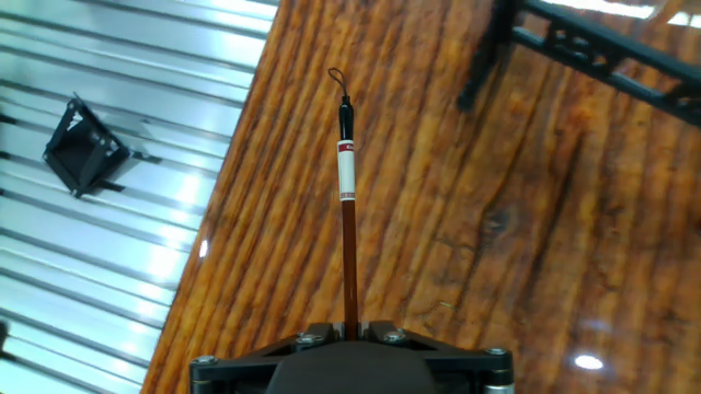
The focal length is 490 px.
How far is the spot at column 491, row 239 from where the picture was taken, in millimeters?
469mm.
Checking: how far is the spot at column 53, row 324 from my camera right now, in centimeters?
52.0cm.
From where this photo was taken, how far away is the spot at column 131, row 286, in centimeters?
51.5cm.
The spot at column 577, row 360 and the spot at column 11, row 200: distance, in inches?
23.9in.
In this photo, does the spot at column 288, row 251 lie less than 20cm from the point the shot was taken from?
No.
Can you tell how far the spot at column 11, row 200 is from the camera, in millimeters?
552mm.
